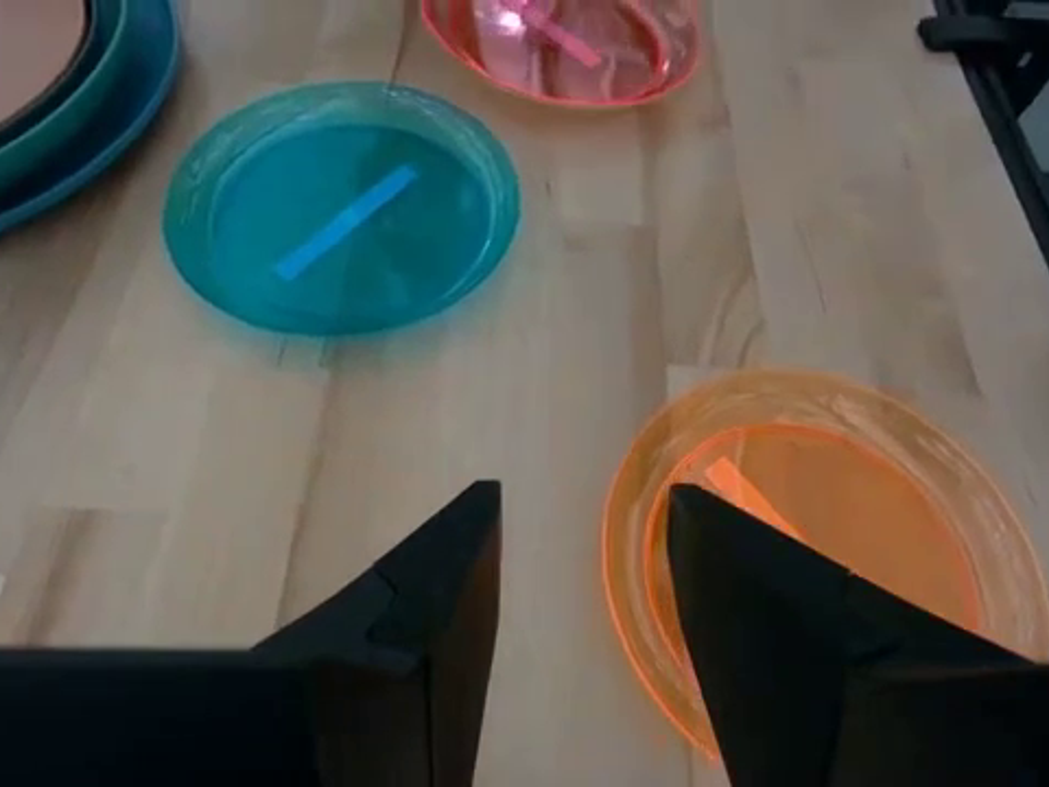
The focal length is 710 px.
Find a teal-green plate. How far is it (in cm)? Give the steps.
Position in the image: (339, 217)
Endpoints: (164, 209), (519, 209)
Apparent span = 519 - 164 = 355 px
Physical span ≈ 15.7 cm
Distance = focal length × physical span / apparent span = 710 × 15.7 / 355 = 31.4 cm
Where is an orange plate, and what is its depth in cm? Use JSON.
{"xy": [800, 444], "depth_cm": 28.0}
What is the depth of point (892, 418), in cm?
28.4
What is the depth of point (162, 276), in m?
0.302
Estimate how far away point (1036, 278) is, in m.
0.339
